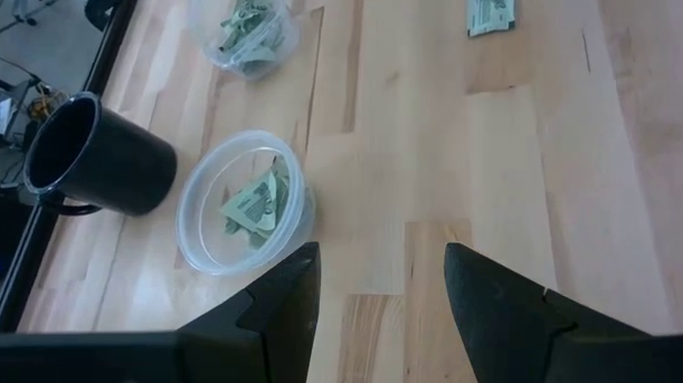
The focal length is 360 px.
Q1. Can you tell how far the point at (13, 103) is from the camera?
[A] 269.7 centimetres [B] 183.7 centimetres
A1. A

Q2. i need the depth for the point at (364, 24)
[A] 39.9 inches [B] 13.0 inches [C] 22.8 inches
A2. B

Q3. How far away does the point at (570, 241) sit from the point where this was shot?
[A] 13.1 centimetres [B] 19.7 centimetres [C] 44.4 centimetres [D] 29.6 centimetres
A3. B

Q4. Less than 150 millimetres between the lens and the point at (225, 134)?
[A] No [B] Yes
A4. A

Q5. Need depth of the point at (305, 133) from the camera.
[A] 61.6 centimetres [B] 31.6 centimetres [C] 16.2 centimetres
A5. B

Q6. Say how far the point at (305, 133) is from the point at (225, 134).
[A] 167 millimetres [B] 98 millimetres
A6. B

